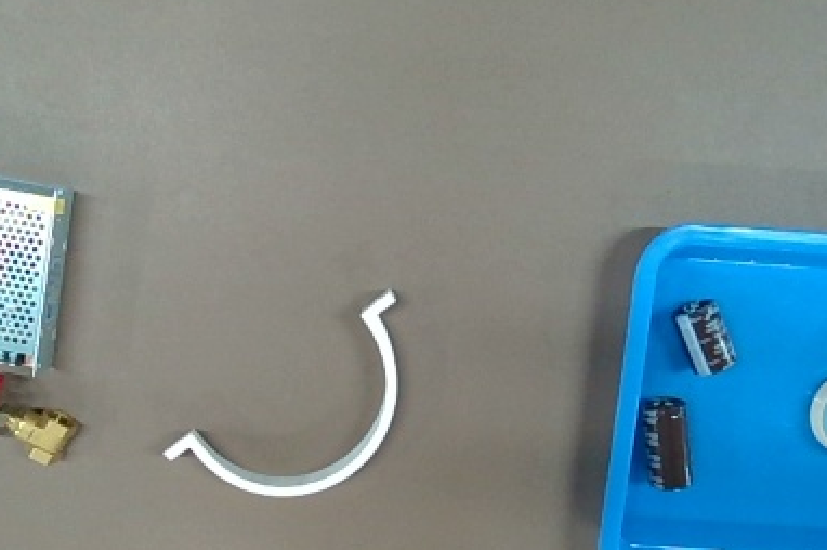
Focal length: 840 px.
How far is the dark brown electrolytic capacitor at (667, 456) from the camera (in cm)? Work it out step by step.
Actual size ≈ 6.4 cm
Edge pixels: (662, 399), (671, 488)
Apparent size = √((671 - 662)² + (488 - 399)²) = 89 px
Depth = focal length · actual size / apparent size = 840 · 6.4 / 89 = 60.4 cm
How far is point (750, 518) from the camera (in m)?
0.62
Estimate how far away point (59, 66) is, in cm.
57.4
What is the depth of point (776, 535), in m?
0.62
